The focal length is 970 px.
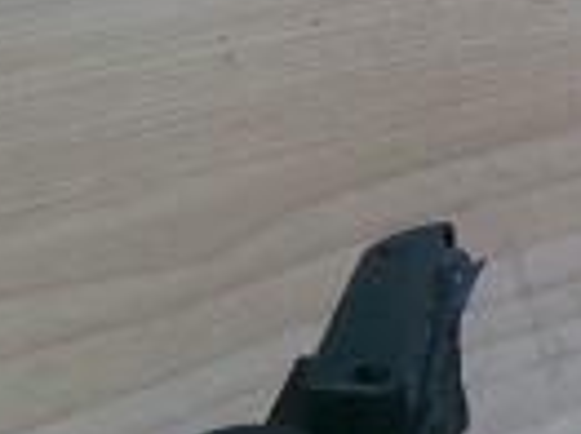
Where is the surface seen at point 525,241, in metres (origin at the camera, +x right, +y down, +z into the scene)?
(0.041, 0.004, 0.165)

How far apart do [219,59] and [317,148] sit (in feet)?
0.10

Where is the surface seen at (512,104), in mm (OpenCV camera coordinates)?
(42, -22, 181)

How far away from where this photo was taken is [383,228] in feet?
0.57

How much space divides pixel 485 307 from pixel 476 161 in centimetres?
3.1

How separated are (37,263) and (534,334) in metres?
0.09

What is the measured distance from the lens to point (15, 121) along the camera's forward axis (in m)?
0.20

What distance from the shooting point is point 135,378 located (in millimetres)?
167

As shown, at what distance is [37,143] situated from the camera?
200 mm

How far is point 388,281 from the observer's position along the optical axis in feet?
0.30

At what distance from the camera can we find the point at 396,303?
0.09 m

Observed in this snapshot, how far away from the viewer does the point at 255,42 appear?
0.668 ft

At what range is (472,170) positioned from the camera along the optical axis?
0.575ft

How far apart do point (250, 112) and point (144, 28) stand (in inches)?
1.34

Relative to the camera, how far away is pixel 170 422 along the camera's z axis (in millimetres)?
162

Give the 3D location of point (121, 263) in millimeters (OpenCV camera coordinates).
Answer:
(-28, 8, 181)

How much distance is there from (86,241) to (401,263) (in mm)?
103
